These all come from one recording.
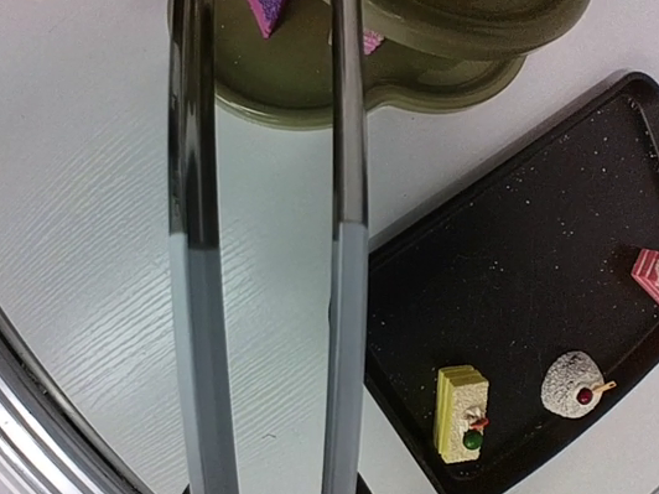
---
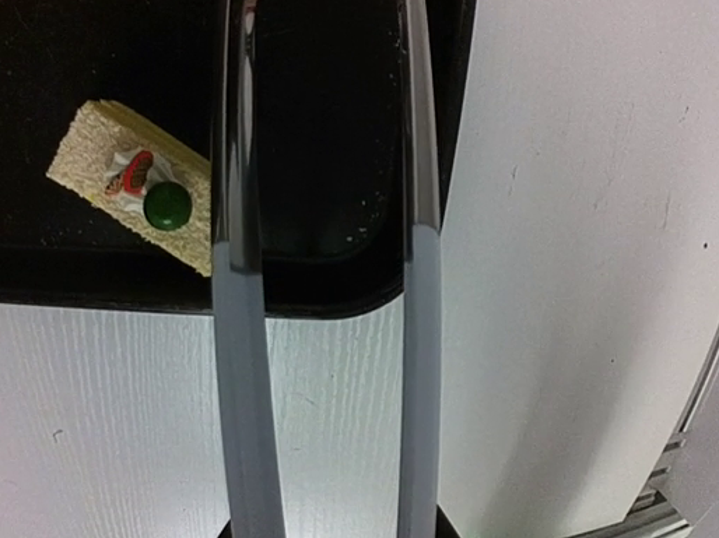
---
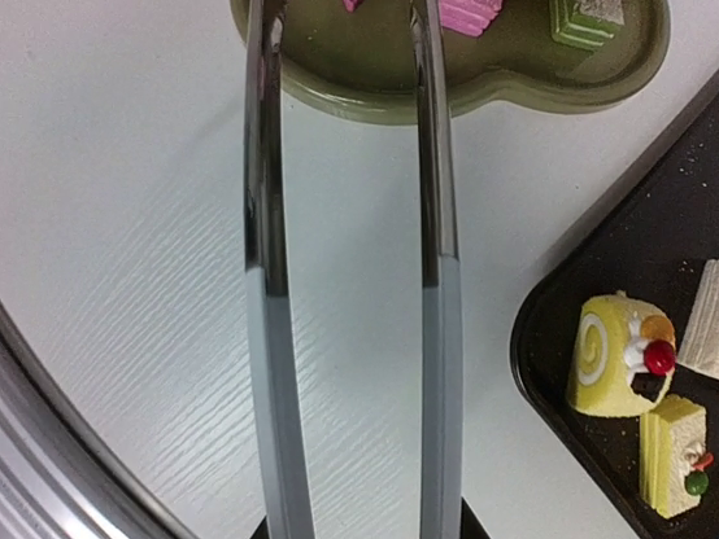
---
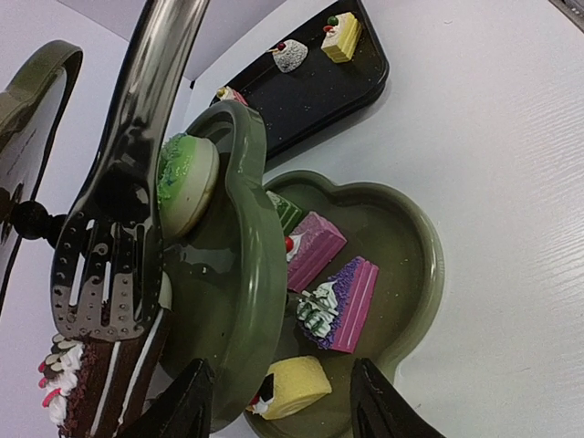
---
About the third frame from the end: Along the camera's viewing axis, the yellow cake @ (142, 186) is one hundred thirty-one millimetres out.
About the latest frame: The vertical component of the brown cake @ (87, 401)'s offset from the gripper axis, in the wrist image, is fifteen millimetres down.
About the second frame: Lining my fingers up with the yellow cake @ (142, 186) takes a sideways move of fifty-seven millimetres left.
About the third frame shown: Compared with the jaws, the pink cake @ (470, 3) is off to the right.
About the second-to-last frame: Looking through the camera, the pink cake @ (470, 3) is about one hundred sixty-eight millimetres away.
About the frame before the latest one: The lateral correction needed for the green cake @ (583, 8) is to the right.
